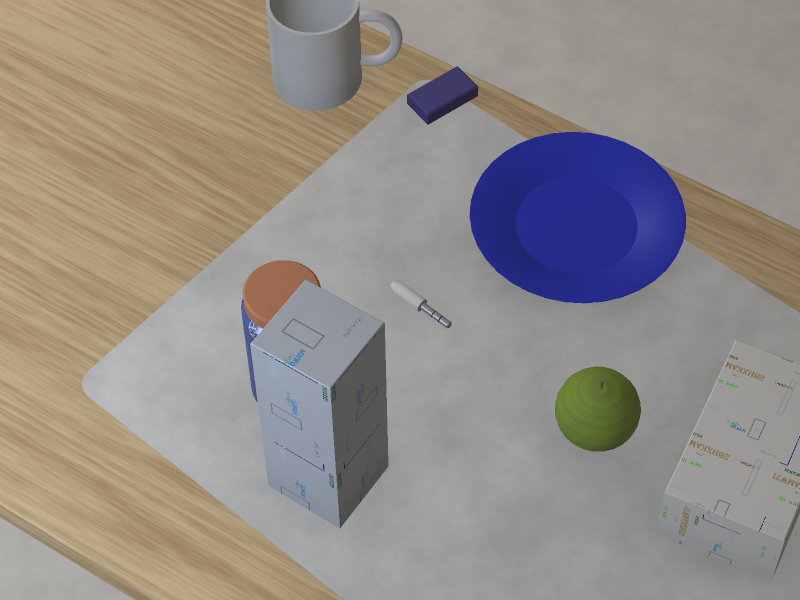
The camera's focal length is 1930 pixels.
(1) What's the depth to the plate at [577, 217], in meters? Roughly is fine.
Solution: 1.6
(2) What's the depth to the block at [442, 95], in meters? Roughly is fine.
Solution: 1.7
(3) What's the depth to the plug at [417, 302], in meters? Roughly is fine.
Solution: 1.6
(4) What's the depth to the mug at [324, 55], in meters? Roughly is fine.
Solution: 1.7
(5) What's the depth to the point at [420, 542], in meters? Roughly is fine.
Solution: 1.5
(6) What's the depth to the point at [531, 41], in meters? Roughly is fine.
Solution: 2.8
